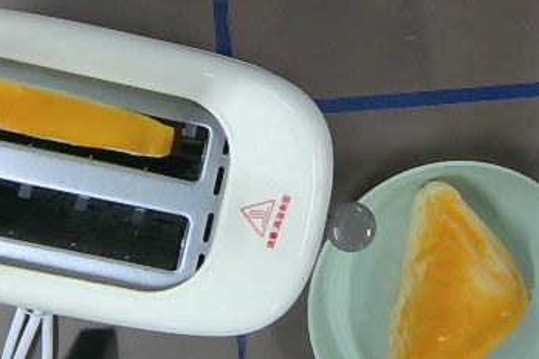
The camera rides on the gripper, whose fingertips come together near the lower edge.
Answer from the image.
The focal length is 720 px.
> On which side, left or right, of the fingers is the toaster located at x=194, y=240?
left
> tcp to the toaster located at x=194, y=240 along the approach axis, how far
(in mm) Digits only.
167
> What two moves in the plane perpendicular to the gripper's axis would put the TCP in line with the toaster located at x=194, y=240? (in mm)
left 52, down 31
